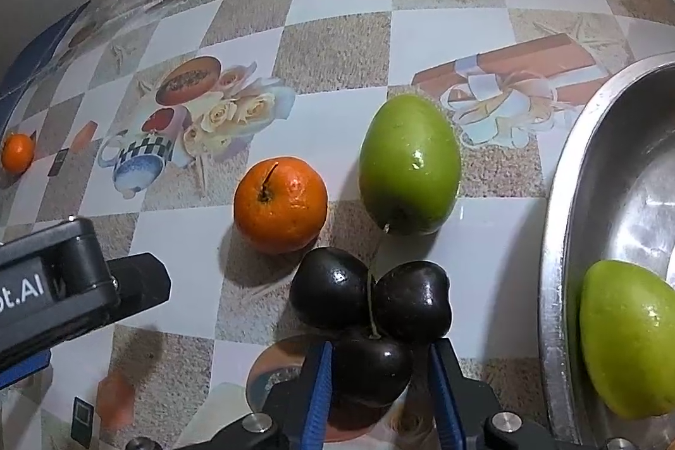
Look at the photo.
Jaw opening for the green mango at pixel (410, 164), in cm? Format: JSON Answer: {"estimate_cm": 3.5}
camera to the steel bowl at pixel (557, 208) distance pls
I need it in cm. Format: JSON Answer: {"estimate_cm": 10.7}
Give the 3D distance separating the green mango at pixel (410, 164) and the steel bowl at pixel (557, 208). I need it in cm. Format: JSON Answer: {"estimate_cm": 4.8}
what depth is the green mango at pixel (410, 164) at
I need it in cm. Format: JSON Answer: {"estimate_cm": 12.0}
